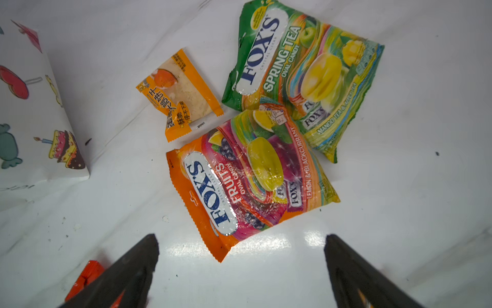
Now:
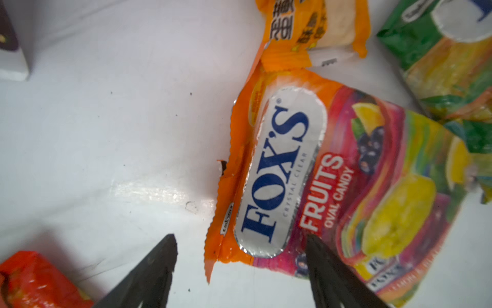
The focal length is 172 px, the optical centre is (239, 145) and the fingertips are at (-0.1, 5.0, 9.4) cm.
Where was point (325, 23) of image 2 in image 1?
[187, 113]
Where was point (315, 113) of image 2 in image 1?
[199, 157]
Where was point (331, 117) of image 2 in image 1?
[204, 153]
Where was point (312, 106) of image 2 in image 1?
[196, 155]
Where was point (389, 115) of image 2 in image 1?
[223, 130]
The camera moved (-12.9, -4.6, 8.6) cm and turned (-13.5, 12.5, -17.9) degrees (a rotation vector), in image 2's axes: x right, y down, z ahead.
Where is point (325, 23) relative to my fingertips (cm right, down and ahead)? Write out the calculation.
In image 1: (187, 113)
Lens distortion: small
Without the rotation = (187, 113) rotated by (13.5, -12.5, 17.9) degrees = (158, 39)
Shift in x = 158 - 325 = -167 px
Pixels from centre = 158 - 239 = -81 px
Depth = (focal length * move right - pixels from centre * move ahead) / shift = (172 * (-12.9) - (-81) * 8.6) / (-167) = (-2218.8 - (-696.6)) / (-167) = -1522.2 / (-167) = 9.1 cm
Right of the camera ≈ 4.5 cm
Down from the camera ≈ -6.0 cm
From the fingertips = (right, down, depth) - fingertips = (4.5, -6.0, 9.1) - (-0.1, 5.0, 9.4) = (4.6, -11.0, -0.3) cm
Between the fingers? no
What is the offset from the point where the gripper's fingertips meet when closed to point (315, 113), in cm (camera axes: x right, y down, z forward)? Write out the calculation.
In image 1: (199, 157)
Lens distortion: small
Without the rotation = (199, 157) rotated by (13.5, -12.5, 17.9) degrees = (160, 95)
Shift in x = 160 - 315 = -155 px
Pixels from centre = 160 - 239 = -79 px
Depth = (focal length * move right - pixels from centre * move ahead) / shift = (172 * (-12.9) - (-79) * 8.6) / (-155) = (-2218.8 - (-679.4)) / (-155) = -1539.4 / (-155) = 9.9 cm
Right of the camera = (x - centre x) * depth / focal length = (315 - 239) * 9.9 / 172 = 4.4 cm
Down from the camera = (y - centre y) * depth / focal length = (113 - 145) * 9.9 / 172 = -1.8 cm
From the fingertips = (right, down, depth) - fingertips = (4.4, -1.8, 9.9) - (-0.1, 5.0, 9.4) = (4.5, -6.8, 0.5) cm
Between the fingers? no
